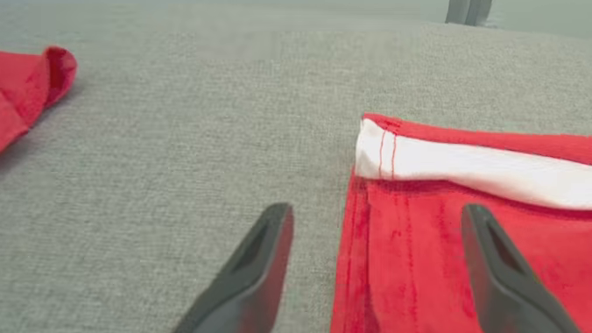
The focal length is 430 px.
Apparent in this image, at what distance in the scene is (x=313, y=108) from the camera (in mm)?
236

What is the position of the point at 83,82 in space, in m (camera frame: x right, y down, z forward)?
(-0.118, -0.047, 0.261)

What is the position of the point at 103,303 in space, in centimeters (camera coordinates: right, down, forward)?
(-6.6, 4.8, 15.7)

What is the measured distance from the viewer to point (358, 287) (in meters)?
0.154

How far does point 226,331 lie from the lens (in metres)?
0.072

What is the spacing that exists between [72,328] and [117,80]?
0.504 feet

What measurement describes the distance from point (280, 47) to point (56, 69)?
127mm

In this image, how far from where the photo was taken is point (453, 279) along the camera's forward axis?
0.149 metres

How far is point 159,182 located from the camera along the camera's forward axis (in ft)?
0.649

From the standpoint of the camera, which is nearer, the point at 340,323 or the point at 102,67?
the point at 340,323

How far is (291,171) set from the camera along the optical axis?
19.9 centimetres

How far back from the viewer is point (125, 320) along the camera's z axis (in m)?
0.151

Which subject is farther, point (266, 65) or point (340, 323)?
point (266, 65)

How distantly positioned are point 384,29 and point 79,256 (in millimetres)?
252

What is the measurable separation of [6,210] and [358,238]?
144 mm

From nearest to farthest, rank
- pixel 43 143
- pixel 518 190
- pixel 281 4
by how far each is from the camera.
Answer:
pixel 518 190 < pixel 43 143 < pixel 281 4

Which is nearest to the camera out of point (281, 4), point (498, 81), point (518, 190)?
point (518, 190)

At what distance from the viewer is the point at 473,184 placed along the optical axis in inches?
6.84

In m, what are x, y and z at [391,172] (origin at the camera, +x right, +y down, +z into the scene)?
(0.041, 0.002, 0.179)

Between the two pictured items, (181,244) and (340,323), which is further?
(181,244)

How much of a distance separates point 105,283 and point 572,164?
196 mm

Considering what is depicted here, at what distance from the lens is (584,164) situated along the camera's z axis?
0.175 m

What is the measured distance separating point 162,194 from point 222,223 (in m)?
0.032
